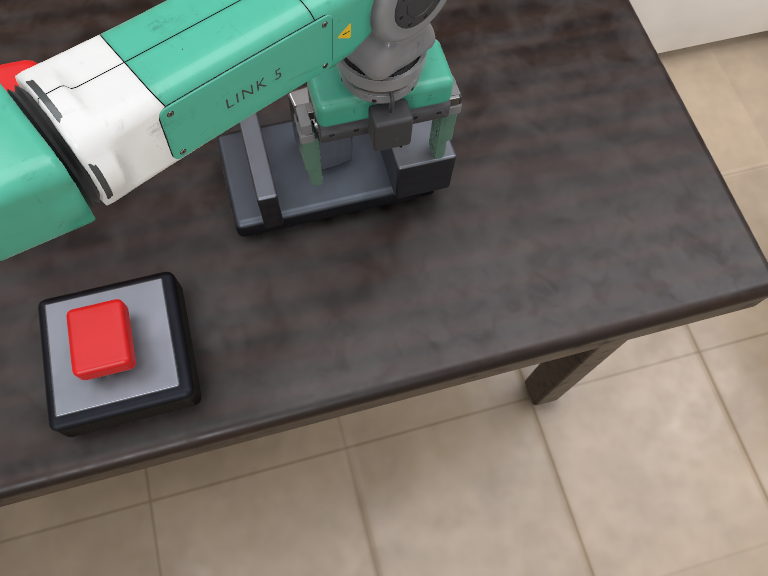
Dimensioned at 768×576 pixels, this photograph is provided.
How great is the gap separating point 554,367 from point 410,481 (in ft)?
1.240

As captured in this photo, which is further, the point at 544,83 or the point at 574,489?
the point at 574,489

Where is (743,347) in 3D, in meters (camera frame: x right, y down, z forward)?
(0.795, 0.132, 1.495)

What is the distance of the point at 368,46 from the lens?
0.464m

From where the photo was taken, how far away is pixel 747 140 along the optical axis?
1.704 meters

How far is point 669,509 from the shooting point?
53.55 inches

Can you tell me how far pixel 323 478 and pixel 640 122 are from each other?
3.006 feet

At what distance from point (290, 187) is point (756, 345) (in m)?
1.236

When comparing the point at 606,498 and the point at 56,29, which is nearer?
the point at 56,29

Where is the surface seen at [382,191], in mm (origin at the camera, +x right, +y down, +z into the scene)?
(-2, -102, 713)

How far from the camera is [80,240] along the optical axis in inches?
28.07

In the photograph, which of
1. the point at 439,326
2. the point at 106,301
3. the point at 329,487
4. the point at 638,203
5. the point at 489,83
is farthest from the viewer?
the point at 329,487

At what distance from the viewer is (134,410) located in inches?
23.91

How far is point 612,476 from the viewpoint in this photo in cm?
138.1

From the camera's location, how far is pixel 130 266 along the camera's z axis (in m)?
0.703

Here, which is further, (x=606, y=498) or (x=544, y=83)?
(x=606, y=498)

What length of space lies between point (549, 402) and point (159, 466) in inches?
32.11

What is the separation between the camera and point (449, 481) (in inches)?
53.87

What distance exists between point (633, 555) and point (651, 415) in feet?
0.939

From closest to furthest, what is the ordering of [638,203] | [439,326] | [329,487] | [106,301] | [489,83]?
[106,301] < [439,326] < [638,203] < [489,83] < [329,487]

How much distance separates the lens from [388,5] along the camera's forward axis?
41.0cm

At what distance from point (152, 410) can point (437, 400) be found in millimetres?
883

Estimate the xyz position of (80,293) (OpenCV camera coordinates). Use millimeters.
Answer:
(-289, 5, 644)
